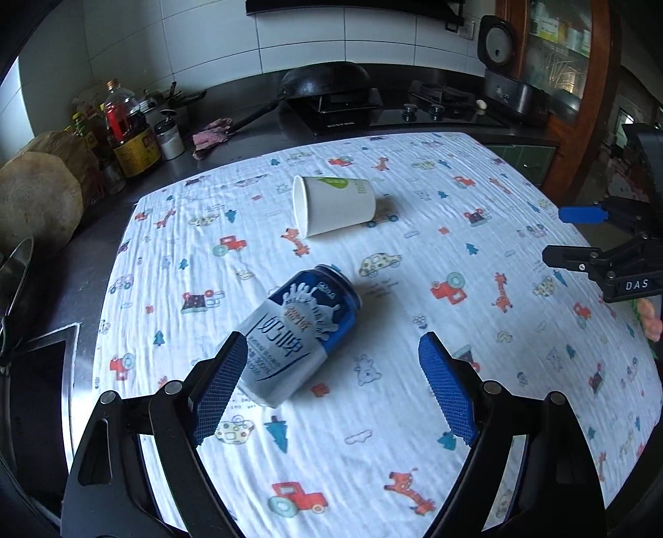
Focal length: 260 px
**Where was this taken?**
It was taken at a kitchen counter with a stove and a white tiled wall behind it.

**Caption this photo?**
A robot gripper reaches toward a can and a paper cup, both lying on their sides in a kitchen.

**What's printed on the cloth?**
Tractors, giraffes, trees and cars

**How much is the width of the white paper cup located at x=334, y=205? Reply in plain English.**
Somewhere near 59mm.

